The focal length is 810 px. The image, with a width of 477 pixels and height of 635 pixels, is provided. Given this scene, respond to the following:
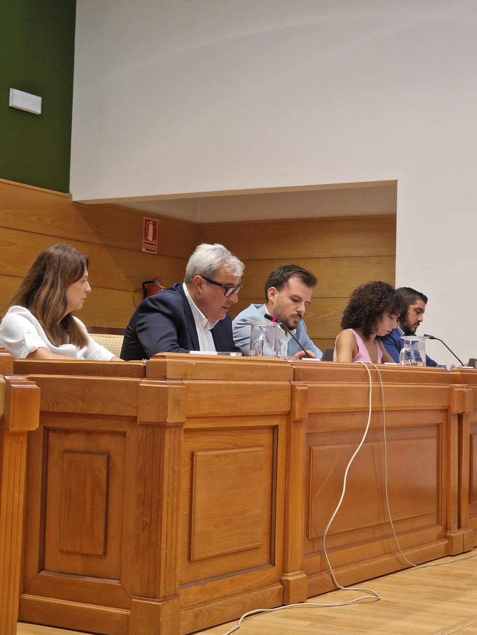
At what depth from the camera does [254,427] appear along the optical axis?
7.11 ft

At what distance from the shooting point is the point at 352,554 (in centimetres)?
252

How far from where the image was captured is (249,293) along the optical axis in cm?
678

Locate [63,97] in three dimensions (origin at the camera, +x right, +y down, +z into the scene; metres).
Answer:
(-1.26, -1.59, 5.82)

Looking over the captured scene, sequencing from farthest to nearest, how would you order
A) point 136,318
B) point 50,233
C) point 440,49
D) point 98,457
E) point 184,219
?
point 184,219, point 50,233, point 440,49, point 136,318, point 98,457

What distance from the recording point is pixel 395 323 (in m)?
3.55

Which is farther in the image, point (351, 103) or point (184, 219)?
point (184, 219)

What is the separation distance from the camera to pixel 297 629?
2.00 meters

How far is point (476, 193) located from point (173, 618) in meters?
3.36

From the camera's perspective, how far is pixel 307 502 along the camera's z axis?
233 cm

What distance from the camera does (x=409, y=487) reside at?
111 inches

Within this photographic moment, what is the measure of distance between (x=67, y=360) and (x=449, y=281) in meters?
2.99

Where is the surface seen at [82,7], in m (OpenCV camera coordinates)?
(-1.15, -2.28, 5.93)

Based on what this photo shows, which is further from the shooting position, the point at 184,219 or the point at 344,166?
the point at 184,219

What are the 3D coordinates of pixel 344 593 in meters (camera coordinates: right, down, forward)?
(0.32, 0.82, 2.41)

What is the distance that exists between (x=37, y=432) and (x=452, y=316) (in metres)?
3.05

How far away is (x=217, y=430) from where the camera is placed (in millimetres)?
2055

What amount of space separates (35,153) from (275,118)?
1.72m

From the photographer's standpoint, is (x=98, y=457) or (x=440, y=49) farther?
(x=440, y=49)

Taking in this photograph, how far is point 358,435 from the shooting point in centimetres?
258

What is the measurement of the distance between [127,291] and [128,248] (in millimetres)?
340

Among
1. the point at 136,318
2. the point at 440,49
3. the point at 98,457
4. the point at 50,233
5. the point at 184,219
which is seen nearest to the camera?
the point at 98,457

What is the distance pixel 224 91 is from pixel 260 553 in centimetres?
377
